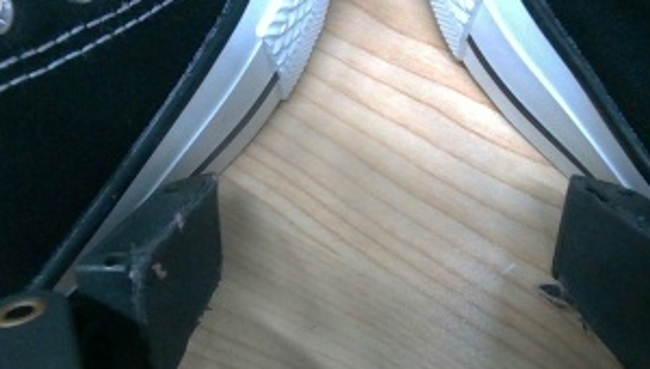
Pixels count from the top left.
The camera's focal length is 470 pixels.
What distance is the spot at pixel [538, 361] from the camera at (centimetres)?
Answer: roughly 9.5 cm
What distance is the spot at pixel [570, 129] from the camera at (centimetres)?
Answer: roughly 9.6 cm
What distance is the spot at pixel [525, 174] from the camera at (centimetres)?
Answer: roughly 11.3 cm
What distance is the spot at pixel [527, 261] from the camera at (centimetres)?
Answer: roughly 10.4 cm
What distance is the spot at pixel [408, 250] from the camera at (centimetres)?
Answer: roughly 10.7 cm
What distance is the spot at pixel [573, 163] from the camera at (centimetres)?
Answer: roughly 10.4 cm
